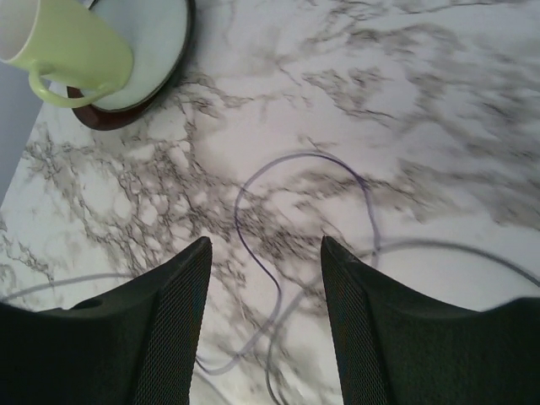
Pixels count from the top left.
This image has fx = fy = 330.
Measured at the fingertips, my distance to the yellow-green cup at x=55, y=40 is 283mm.
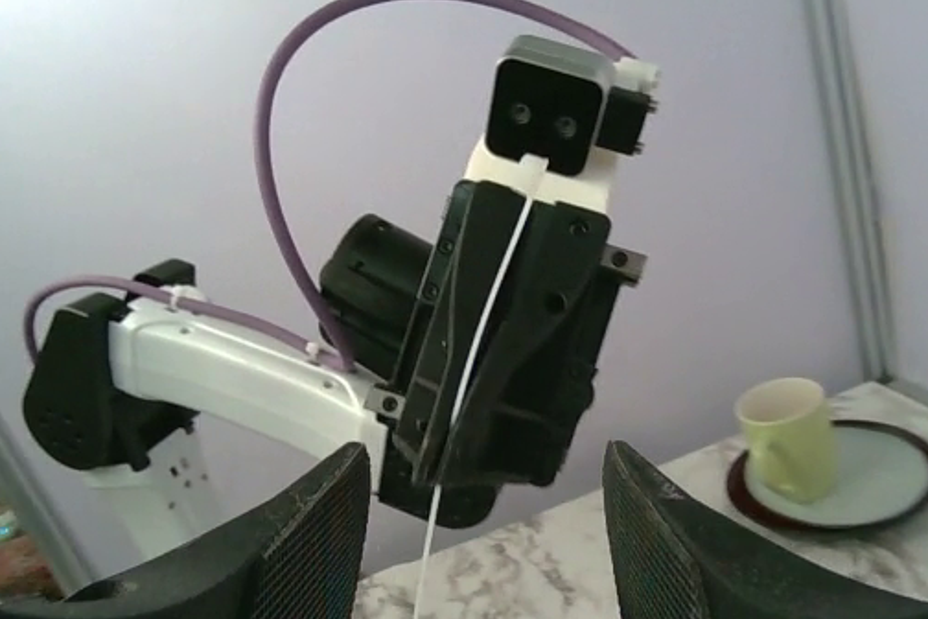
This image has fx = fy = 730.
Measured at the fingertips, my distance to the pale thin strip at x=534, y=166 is 159mm.
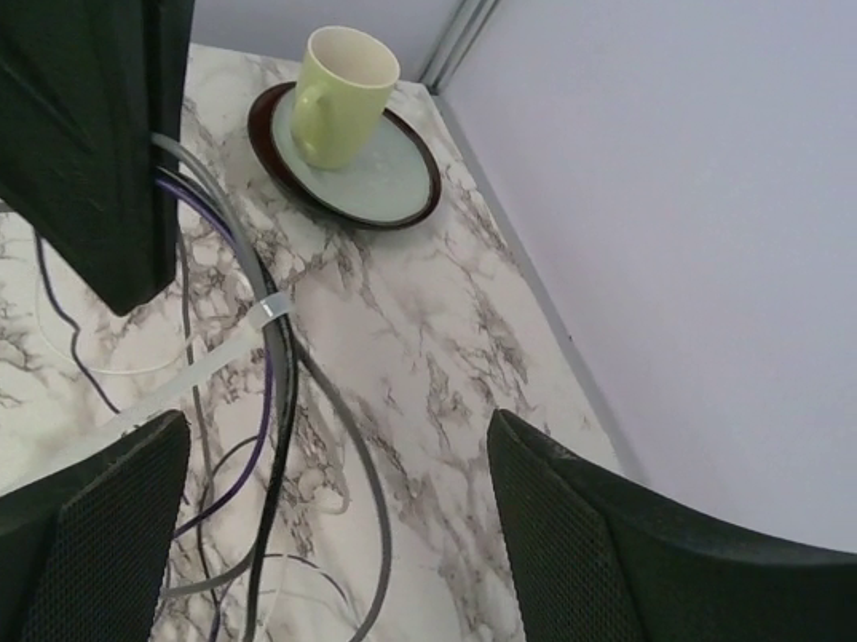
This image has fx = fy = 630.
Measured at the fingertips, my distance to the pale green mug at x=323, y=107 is 436mm.
